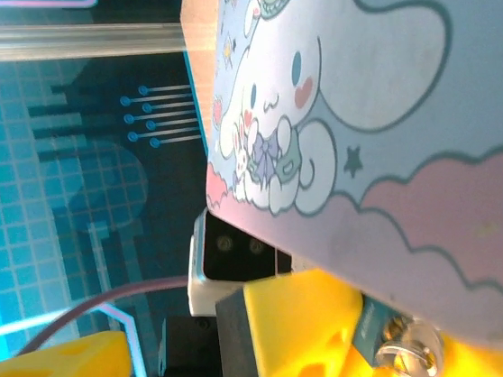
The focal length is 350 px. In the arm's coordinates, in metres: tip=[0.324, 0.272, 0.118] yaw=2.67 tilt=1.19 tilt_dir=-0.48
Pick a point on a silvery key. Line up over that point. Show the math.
Silvery key: pixel (417, 355)
Spot straight below the gripper: (301, 341)
Gap right in the image ≈ 0.018 m
Gap up in the image ≈ 0.002 m
Image right, in the arm's axes = (cos(yaw), sin(yaw)) = (cos(2.67), sin(2.67)) = (-0.891, 0.454)
Image up, in the arm's axes = (-sin(yaw), cos(yaw)) = (-0.454, -0.891)
Move = gap right · image right + gap up · image up = 0.018 · (-0.891, 0.454) + 0.002 · (-0.454, -0.891) = (-0.017, 0.006) m
Target = tip + move = (0.324, 0.272) + (-0.017, 0.006) = (0.307, 0.278) m
Length of the move = √((-0.017)² + 0.006²) = 0.018 m
Lined up already (within 0.02 m)? 0.018 < 0.02, so yes
